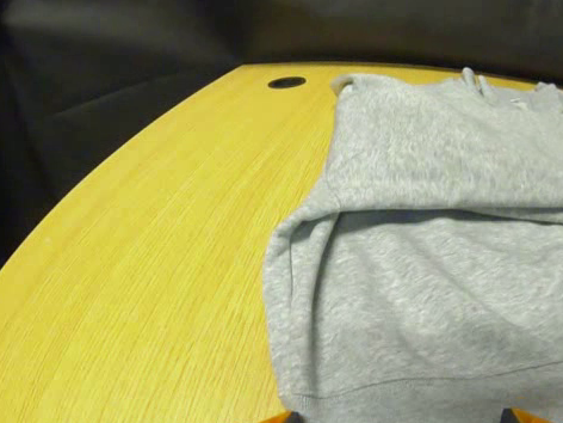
Could you check which is nearer to the camera, the point at <531, 319> or the point at <264, 279>?
A: the point at <264, 279>
B: the point at <531, 319>
B
I need to know which of the point at <242, 271> and the point at <141, 392> is farther from the camera.
A: the point at <141, 392>
B: the point at <242, 271>
B
Is the point at <532, 189> nearer to the camera than the point at <110, 220>, or the other way round?
A: the point at <110, 220>
B: the point at <532, 189>
B
Distance of the point at <110, 220> relative to the point at <158, 402>?
A: 6.8 cm
B: 11.1 cm
C: 18.2 cm
C
Give the depth of the point at <158, 402> relative to the camera.
A: 15.8 cm
B: 8.7 cm
A
How distant is the point at <531, 319> from the point at <141, 392>?
A: 42.0 cm
B: 20.0 cm
B
